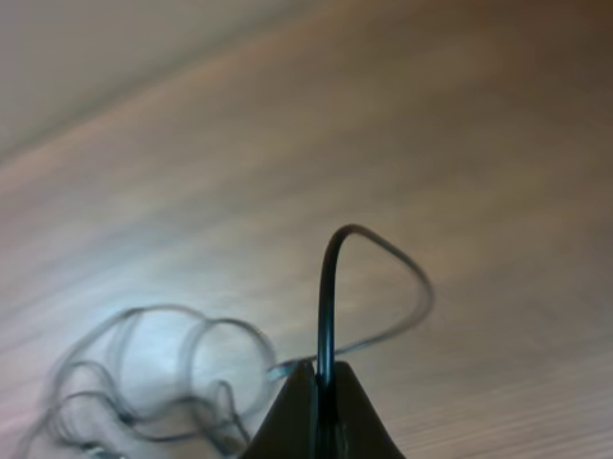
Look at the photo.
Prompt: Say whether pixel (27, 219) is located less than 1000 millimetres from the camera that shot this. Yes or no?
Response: yes

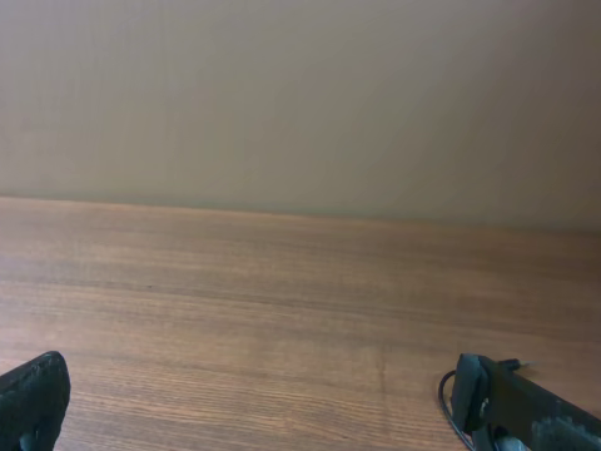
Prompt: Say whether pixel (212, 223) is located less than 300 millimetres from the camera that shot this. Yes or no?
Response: no

